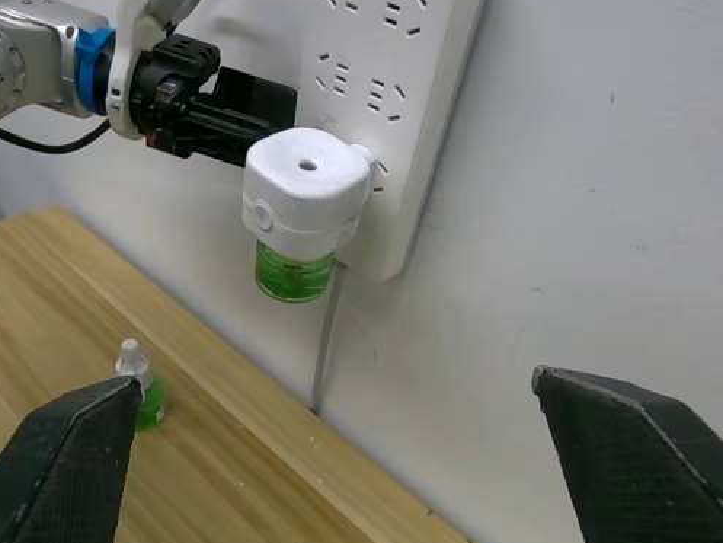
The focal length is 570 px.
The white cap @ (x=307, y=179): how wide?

5.9 cm

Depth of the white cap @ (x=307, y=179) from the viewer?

25.4 cm

